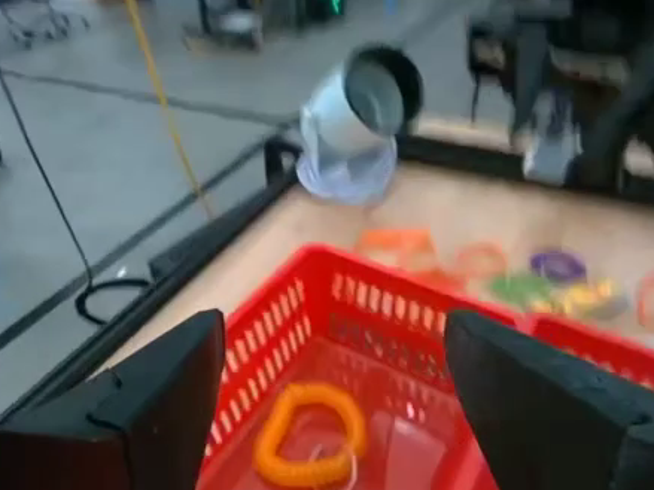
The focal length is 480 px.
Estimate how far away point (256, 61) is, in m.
4.007
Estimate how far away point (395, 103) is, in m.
0.607
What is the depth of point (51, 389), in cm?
41.4
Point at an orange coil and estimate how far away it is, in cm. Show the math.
Position in the image: (319, 472)
Endpoints: (258, 434), (365, 434)
Span in the image = 365 - 258 = 107 px
Physical span ≈ 4.9 cm
Depth = focal length · physical span / span in the image = 480 · 4.9 / 107 = 22.0 cm
